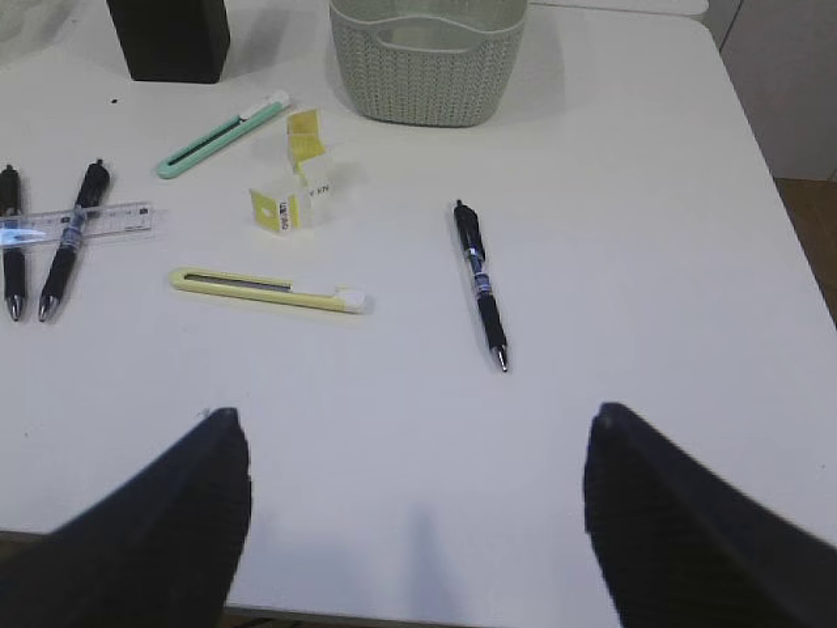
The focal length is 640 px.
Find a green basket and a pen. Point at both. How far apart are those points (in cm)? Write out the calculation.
Green basket: pixel (423, 62), depth ≈ 47.6 cm
Pen: pixel (466, 216), depth ≈ 45.9 cm
Offset across the image ≈ 12.0 cm
Depth offset = 47.6 - 45.9 = 1.7 cm
Distance = √(offset across the image² + depth offset²) = √(12.0² + 1.7²) = 12.1 cm
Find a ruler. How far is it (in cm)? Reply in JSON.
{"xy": [24, 229], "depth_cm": 42.7}
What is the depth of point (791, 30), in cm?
112.7
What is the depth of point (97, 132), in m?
0.509
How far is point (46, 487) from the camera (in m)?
0.333
